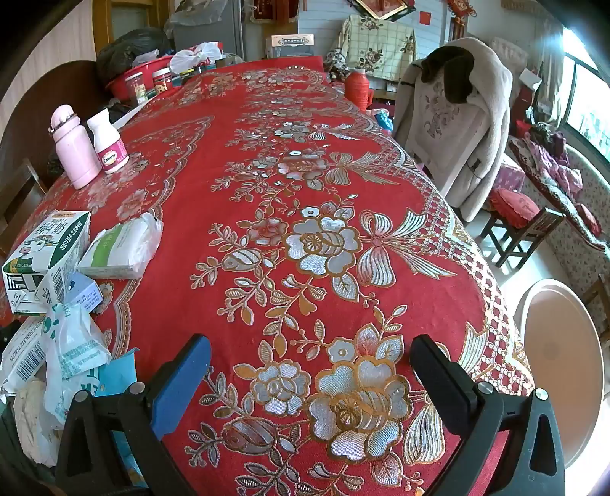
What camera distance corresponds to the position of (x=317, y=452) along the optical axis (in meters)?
0.083

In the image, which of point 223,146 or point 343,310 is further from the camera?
point 223,146

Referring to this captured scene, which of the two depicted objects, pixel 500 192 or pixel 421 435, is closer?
pixel 421 435

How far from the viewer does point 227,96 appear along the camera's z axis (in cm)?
46.1

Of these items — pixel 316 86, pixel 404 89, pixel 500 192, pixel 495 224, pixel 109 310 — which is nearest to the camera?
pixel 109 310

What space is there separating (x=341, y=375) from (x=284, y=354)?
30 millimetres

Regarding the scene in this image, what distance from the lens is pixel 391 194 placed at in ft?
0.619

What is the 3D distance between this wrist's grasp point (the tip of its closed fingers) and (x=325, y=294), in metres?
0.025

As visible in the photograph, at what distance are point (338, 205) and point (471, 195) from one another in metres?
0.665

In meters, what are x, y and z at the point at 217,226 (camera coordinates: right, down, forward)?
(-0.067, -0.033, 0.167)

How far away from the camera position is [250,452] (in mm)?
82

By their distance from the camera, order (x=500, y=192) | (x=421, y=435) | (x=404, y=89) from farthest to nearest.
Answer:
(x=500, y=192), (x=404, y=89), (x=421, y=435)

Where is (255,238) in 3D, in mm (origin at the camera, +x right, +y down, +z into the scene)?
(-35, -22, 158)

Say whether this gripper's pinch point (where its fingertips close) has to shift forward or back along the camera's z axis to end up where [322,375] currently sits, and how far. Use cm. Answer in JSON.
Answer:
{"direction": "back", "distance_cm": 2.3}

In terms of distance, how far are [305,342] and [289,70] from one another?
790 mm

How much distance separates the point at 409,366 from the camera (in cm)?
10.6

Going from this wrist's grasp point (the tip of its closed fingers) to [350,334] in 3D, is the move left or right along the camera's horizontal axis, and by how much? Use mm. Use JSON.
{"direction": "right", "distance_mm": 21}

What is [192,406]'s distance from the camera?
94 millimetres

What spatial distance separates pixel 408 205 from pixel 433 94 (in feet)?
2.458

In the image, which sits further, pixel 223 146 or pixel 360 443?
pixel 223 146

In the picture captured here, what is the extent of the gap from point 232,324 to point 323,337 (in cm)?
4.9

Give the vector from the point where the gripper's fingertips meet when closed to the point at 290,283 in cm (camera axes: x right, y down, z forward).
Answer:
(-1.1, -2.9, 0.7)

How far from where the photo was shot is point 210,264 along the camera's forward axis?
0.145 meters

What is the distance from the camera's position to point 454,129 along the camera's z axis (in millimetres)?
502

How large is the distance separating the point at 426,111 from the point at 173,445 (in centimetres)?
99.3

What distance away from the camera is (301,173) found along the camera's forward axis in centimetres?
20.7

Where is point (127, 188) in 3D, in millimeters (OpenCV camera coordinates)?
(-226, -104, 219)
